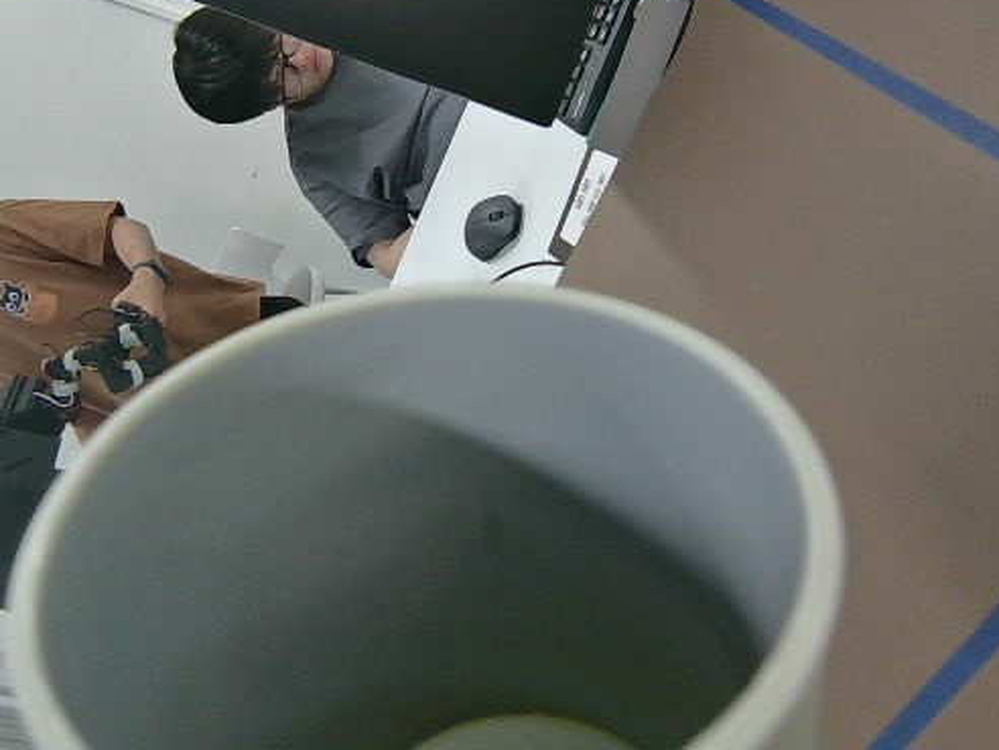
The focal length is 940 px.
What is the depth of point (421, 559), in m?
0.16
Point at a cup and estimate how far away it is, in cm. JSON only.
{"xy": [445, 517], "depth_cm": 15.5}
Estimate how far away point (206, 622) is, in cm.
13.6
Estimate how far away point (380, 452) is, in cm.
14.7
